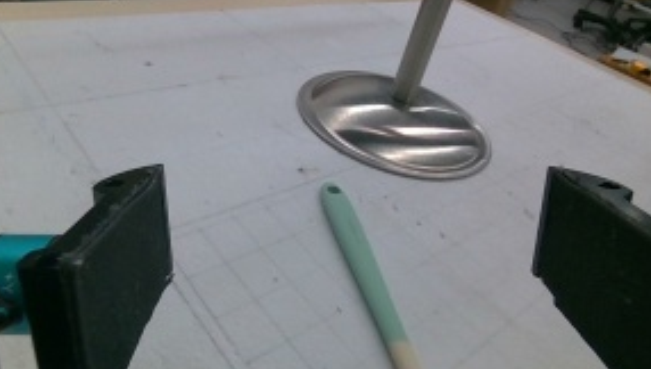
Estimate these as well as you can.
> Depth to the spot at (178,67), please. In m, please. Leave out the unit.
0.363
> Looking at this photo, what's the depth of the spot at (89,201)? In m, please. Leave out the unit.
0.233
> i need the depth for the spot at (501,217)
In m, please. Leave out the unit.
0.305
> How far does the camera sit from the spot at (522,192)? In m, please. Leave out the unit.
0.335
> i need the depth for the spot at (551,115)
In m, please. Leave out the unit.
0.458
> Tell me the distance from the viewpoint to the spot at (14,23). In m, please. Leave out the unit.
0.356
